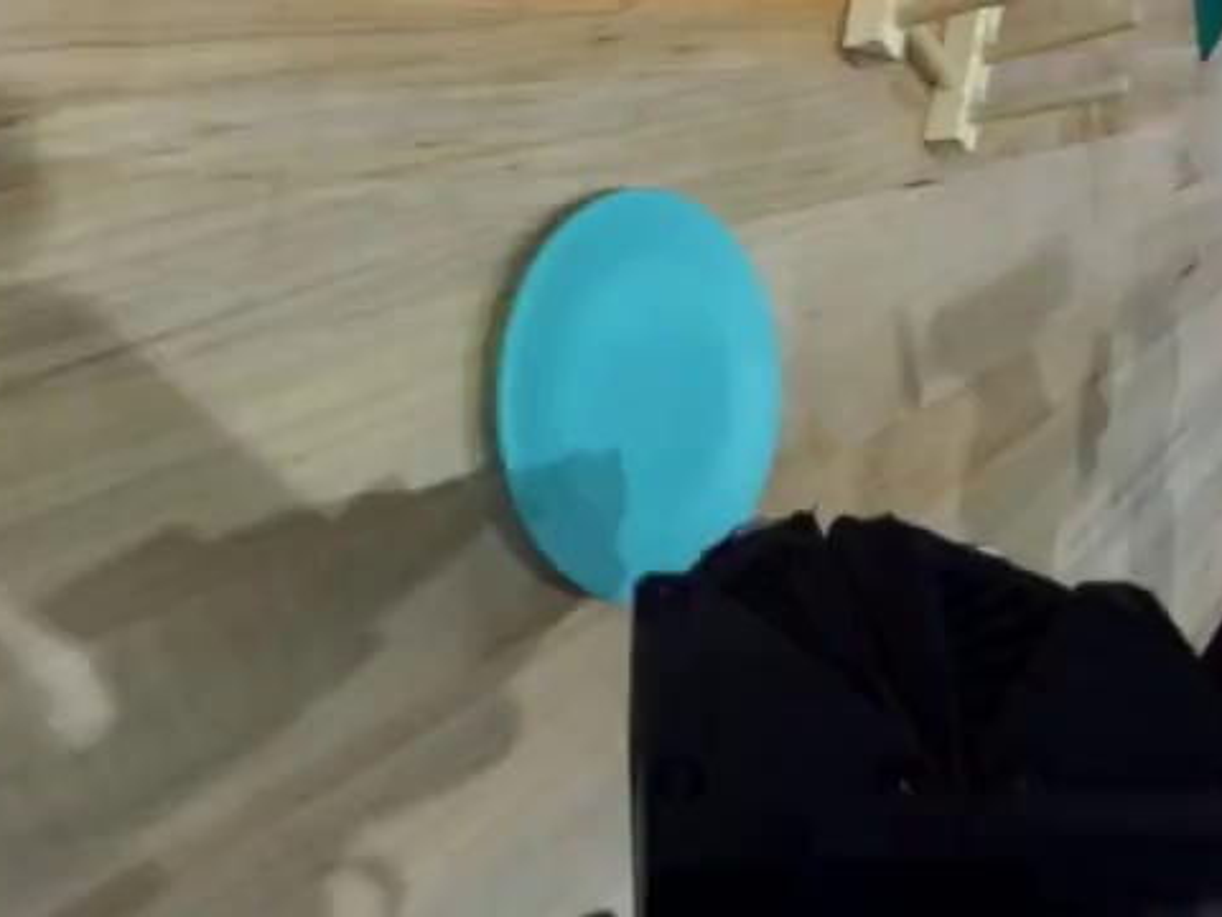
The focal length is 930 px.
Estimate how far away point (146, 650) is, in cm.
17.6
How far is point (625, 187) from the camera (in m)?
0.255
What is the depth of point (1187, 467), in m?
0.708
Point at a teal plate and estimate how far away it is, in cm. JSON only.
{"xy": [640, 388], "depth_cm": 26.1}
